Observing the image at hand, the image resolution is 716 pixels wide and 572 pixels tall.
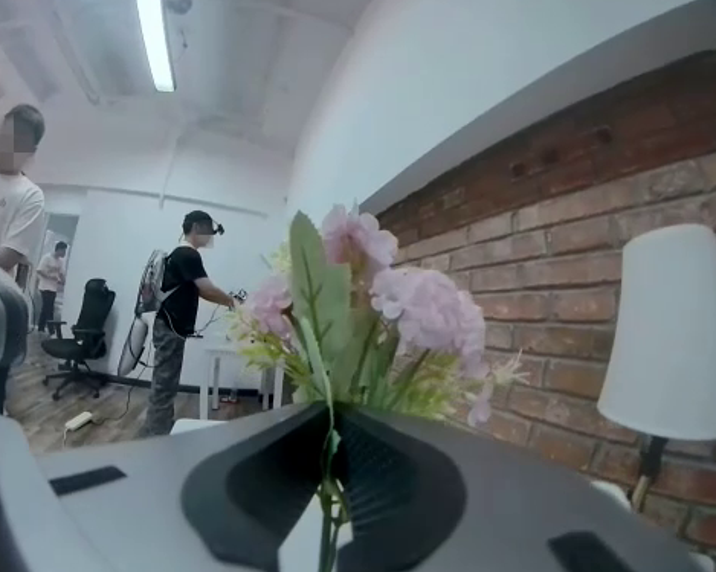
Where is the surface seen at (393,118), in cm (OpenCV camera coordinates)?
(11.8, -52.8, 63.8)

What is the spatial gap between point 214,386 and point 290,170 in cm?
261.0

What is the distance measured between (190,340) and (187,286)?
1.27 metres

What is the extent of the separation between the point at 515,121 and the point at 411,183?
1.064ft

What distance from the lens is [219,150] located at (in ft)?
7.33

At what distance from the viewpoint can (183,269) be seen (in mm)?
1099

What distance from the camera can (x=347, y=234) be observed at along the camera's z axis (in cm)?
12.0

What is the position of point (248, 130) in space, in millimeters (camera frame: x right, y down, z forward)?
(-1305, -1929, 2336)

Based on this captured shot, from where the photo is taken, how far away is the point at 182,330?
3.753 feet

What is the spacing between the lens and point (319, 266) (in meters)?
0.11

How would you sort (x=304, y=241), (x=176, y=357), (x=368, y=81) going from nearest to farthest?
(x=304, y=241) < (x=368, y=81) < (x=176, y=357)

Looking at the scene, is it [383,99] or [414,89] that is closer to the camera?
[414,89]

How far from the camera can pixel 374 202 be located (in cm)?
76.9

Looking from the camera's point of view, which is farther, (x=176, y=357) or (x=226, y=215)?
(x=226, y=215)

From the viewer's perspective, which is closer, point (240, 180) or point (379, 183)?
point (379, 183)

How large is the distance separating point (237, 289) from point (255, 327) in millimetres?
2496

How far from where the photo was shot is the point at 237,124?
222.8cm

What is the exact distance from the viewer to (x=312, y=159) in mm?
1618

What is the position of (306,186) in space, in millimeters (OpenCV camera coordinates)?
(-389, -765, 1662)

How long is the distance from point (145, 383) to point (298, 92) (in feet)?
11.09

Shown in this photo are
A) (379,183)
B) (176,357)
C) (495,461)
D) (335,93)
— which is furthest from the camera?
(335,93)

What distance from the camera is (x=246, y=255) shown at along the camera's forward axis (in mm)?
2358

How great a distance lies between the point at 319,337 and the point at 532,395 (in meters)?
0.45
